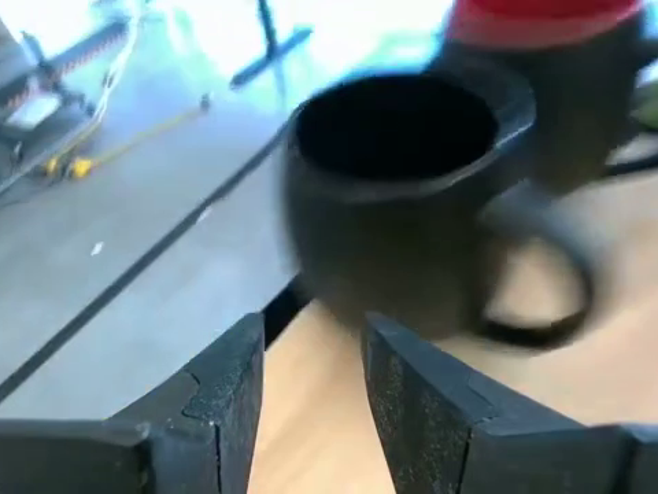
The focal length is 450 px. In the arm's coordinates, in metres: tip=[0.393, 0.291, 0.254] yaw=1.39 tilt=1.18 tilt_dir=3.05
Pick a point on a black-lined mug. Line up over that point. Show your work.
Black-lined mug: pixel (403, 192)
Spot straight below the gripper: (353, 486)
Error right in the image ≈ 0.033 m
Error up in the image ≈ 0.049 m
Image right, in the arm's axes = (cos(yaw), sin(yaw)) = (cos(1.39), sin(1.39)) = (0.180, 0.984)
Image up, in the arm's axes = (-sin(yaw), cos(yaw)) = (-0.984, 0.180)
Move = error right × image right + error up × image up = 0.033 × (0.180, 0.984) + 0.049 × (-0.984, 0.180) = (-0.042, 0.041) m
New position = tip + move = (0.393, 0.291) + (-0.042, 0.041) = (0.351, 0.332) m
Distance to move = √((-0.042)² + 0.041²) = 0.059 m
Already lined up (within 0.02 m)? 0.059 ≥ 0.02, so no
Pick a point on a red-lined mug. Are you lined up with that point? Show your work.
Red-lined mug: pixel (540, 55)
Spot straight below the gripper: (353, 486)
Error right in the image ≈ 0.108 m
Error up in the image ≈ 0.127 m
Image right, in the arm's axes = (cos(yaw), sin(yaw)) = (cos(1.39), sin(1.39)) = (0.180, 0.984)
Image up, in the arm's axes = (-sin(yaw), cos(yaw)) = (-0.984, 0.180)
Move = error right × image right + error up × image up = 0.108 × (0.180, 0.984) + 0.127 × (-0.984, 0.180) = (-0.106, 0.129) m
New position = tip + move = (0.393, 0.291) + (-0.106, 0.129) = (0.287, 0.420) m
Distance to move = √((-0.106)² + 0.129²) = 0.167 m
Lined up (within 0.02 m)? 0.167 ≥ 0.02, so no
